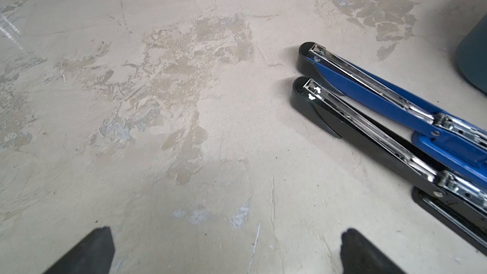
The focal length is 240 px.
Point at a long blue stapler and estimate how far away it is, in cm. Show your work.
Position in the image: (469, 161)
Edge pixels: (422, 206), (480, 129)
Size in pixels = √((480 − 422)² + (206 − 129)²) = 96 px
Actual size ≈ 8.2 cm
Depth = focal length × actual size / size in pixels = 240 × 8.2 / 96 = 20.5 cm
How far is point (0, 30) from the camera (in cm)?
34.1
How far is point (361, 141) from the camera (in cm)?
21.8
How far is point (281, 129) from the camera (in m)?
0.248
